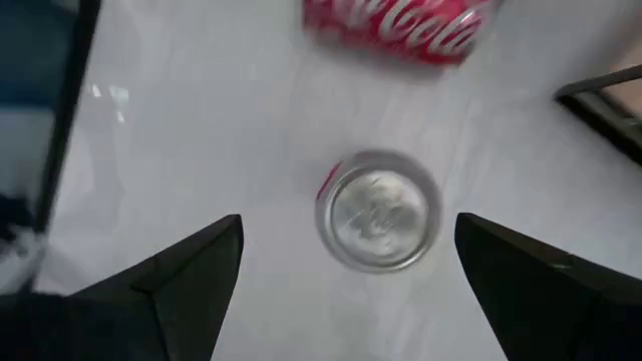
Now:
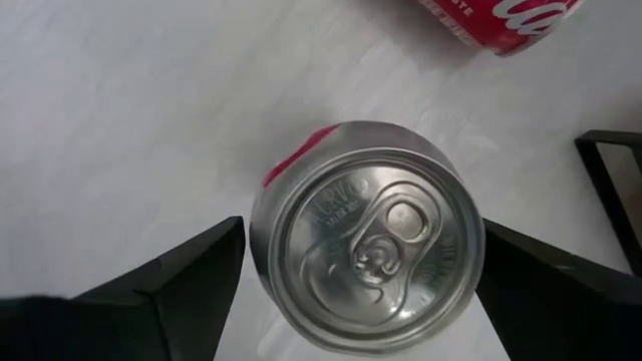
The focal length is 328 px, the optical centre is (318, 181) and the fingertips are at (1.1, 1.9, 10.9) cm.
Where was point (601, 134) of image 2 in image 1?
[574, 86]
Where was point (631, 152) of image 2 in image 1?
[597, 94]
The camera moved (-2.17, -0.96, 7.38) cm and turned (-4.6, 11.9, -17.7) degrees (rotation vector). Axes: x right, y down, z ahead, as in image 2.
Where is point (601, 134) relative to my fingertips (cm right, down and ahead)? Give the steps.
In image 1: (574, 86)
Lens distortion: small
Corrected for the turn = (574, 86) rotated by (4.6, -11.9, 17.7) degrees = (500, 136)
Parallax in x = 500 − 601 = -101 px
Pixels from centre = 500 − 318 = 182 px
Depth = (focal length × move right − pixels from centre × move ahead) / parallax = (328 × (-2.17) − 182 × 7.38) / (-101) = (-711.76 − 1343.16) / (-101) = -2054.92 / (-101) = 20.3 cm
Right of the camera ≈ 17.8 cm
Down from the camera ≈ -2.9 cm
From the fingertips = (right, down, depth) − fingertips = (17.8, -2.9, 20.3) − (1.1, 1.9, 10.9) = (16.7, -4.8, 9.4) cm
Between the fingers? no
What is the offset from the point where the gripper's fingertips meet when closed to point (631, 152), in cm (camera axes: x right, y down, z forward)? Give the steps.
In image 1: (597, 94)
Lens distortion: small
Corrected for the turn = (597, 94) rotated by (4.6, -11.9, 17.7) degrees = (514, 149)
Parallax in x = 514 − 631 = -117 px
Pixels from centre = 514 − 318 = 196 px
Depth = (focal length × move right − pixels from centre × move ahead) / parallax = (328 × (-2.17) − 196 × 7.38) / (-117) = (-711.76 − 1446.48) / (-117) = -2158.24 / (-117) = 18.4 cm
Right of the camera ≈ 17.8 cm
Down from the camera ≈ -1.6 cm
From the fingertips = (right, down, depth) − fingertips = (17.8, -1.6, 18.4) − (1.1, 1.9, 10.9) = (16.7, -3.5, 7.5) cm
Between the fingers? no
